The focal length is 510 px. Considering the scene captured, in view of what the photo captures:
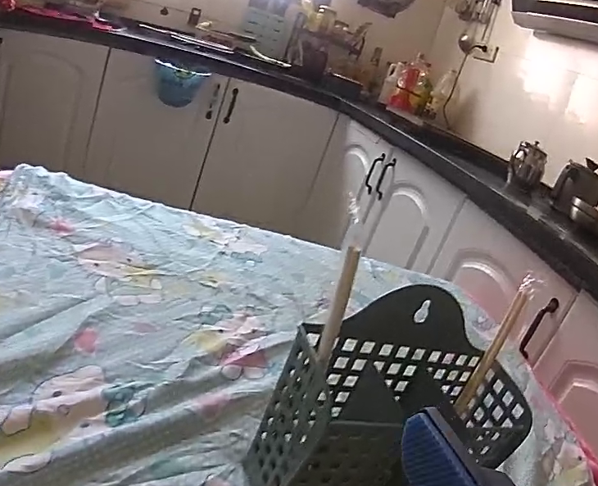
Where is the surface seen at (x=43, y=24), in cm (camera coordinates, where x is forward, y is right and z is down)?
(137.3, -78.2, -72.9)

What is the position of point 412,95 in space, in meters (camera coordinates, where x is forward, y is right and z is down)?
(1.964, 0.476, -0.593)

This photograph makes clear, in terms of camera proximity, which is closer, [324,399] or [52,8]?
[324,399]

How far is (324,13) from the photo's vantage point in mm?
2061

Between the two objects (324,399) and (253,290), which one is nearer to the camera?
(324,399)

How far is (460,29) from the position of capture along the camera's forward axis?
6.837ft

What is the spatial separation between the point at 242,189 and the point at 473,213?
980 millimetres

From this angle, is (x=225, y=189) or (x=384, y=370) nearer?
(x=384, y=370)

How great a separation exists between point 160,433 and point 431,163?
1007 millimetres

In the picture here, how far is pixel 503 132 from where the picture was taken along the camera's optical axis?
5.790 ft

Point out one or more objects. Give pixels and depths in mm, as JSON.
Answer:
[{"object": "light blue cartoon cloth", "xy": [58, 336], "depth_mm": 371}]

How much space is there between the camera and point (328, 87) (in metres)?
1.996

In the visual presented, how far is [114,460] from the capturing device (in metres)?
0.290

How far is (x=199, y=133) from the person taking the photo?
167.8 cm

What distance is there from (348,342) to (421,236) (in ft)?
2.972

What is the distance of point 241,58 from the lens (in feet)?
5.920

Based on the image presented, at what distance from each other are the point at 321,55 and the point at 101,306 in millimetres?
1887

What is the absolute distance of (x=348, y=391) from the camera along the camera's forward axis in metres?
0.339
